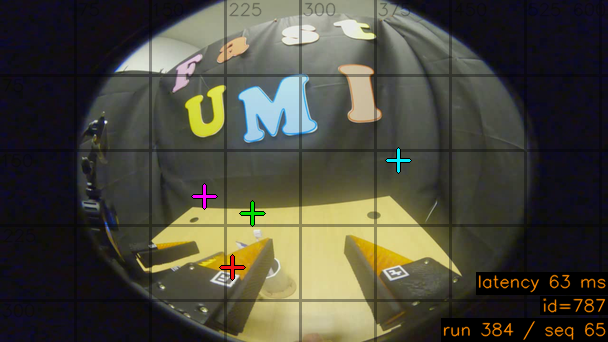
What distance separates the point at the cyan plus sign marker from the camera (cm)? 55.6
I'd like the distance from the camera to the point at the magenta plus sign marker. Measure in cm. 76.1
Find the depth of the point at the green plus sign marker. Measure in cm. 64.1
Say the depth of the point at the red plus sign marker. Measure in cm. 8.4
